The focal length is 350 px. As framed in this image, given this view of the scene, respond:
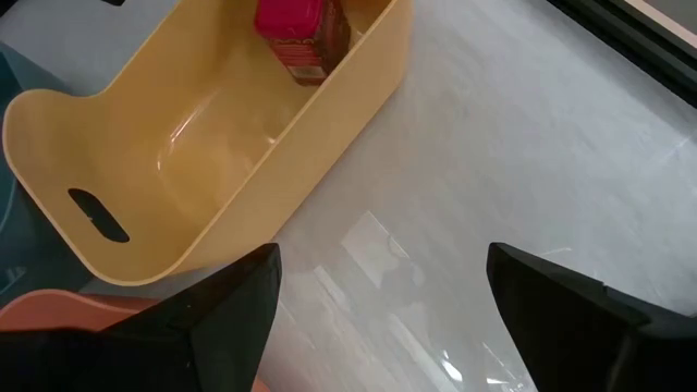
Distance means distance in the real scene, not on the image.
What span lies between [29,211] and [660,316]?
0.323m

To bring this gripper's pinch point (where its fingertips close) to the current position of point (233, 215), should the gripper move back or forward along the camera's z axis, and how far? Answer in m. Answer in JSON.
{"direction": "forward", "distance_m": 0.098}

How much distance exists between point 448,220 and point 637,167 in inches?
5.54

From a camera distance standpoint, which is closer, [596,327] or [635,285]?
[596,327]

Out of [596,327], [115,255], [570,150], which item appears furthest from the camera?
[570,150]

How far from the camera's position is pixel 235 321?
0.244ft

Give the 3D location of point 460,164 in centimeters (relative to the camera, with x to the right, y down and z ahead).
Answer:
(8.7, -2.6, 28.7)

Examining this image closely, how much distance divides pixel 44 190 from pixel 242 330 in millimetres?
230

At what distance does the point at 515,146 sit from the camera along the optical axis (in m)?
0.279

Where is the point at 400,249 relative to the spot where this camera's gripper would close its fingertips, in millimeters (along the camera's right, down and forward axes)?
(28, 24, 177)

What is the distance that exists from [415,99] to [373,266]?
5.76 inches

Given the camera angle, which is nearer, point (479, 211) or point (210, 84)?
point (479, 211)

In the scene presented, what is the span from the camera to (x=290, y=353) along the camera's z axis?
291mm

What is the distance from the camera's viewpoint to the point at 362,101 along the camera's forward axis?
0.821 feet

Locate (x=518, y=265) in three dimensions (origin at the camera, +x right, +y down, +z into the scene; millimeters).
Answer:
(42, 17, 89)

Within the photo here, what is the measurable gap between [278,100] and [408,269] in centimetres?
19.4

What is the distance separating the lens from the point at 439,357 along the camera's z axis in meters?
0.264

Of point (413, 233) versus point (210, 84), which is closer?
point (413, 233)

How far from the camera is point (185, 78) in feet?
1.089

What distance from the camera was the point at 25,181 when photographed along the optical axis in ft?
0.723

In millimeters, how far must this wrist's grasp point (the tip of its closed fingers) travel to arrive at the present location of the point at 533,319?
42

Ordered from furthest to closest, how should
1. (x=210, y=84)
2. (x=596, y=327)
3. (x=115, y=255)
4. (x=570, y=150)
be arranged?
(x=210, y=84), (x=570, y=150), (x=115, y=255), (x=596, y=327)

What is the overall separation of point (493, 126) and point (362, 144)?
0.109 metres

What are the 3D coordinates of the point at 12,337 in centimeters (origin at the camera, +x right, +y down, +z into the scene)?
(-3.4, 1.4, 3.6)

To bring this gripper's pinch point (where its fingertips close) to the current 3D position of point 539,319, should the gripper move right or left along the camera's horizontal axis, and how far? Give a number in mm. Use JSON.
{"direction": "right", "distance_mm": 33}

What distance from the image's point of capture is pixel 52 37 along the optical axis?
42.8 centimetres

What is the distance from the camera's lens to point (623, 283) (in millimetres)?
245
